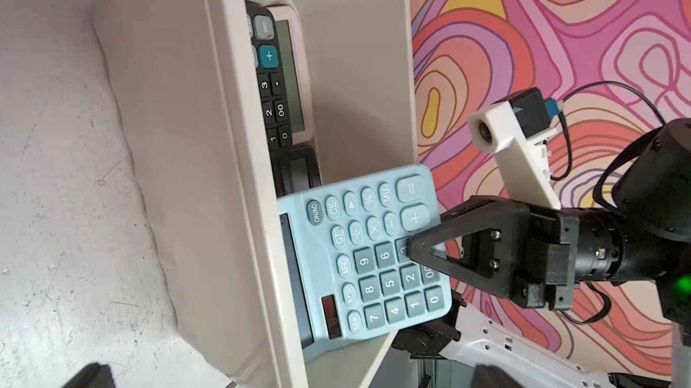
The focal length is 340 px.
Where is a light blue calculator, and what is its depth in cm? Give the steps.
Pixel: (365, 293)
Opposite edges: (350, 179), (381, 334)
Size in pixels = sqrt((381 - 350)^2 + (334 - 179)^2) = 158 px
Physical size: about 12.0 cm
Depth = focal length * physical size / size in pixels = 340 * 12.0 / 158 = 25.8 cm
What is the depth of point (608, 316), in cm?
61.8
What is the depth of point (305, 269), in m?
0.27
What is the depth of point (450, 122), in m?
0.69
